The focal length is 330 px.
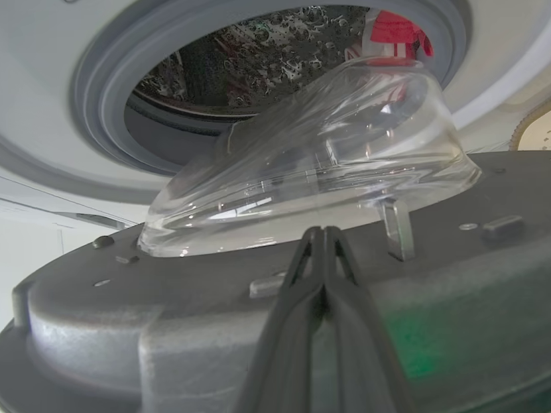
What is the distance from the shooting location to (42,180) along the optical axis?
27.3cm

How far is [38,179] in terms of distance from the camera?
0.880 ft

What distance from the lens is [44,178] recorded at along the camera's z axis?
27.3cm

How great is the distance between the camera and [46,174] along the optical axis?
0.271 m

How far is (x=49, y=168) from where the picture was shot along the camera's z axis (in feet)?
0.871
